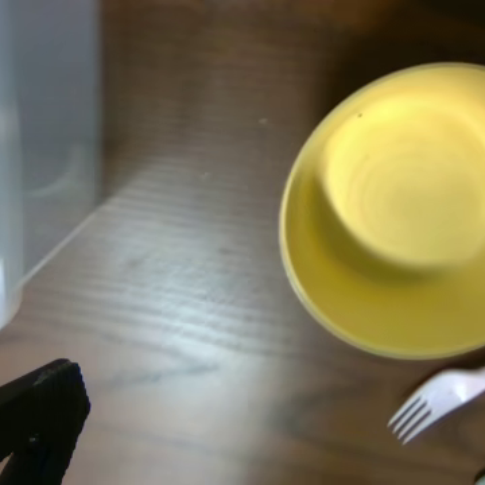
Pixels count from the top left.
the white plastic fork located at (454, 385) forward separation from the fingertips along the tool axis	12cm
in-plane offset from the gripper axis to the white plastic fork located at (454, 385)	9cm right; 11cm down
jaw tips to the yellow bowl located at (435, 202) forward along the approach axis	13cm
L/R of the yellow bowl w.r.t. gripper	right
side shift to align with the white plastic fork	9cm right
